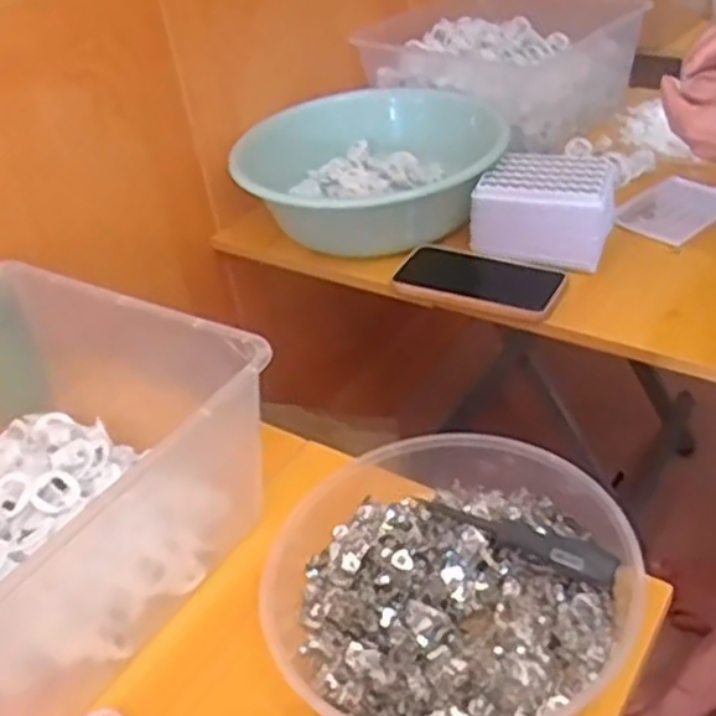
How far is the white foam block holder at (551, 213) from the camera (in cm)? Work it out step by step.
Edge pixels: (470, 213), (615, 213)
Physical size ≈ 14.7 cm
Apparent size = 615 − 470 = 145 px
Focal length ≈ 840 px
Depth = focal length × physical size / apparent size = 840 × 14.7 / 145 = 85.2 cm
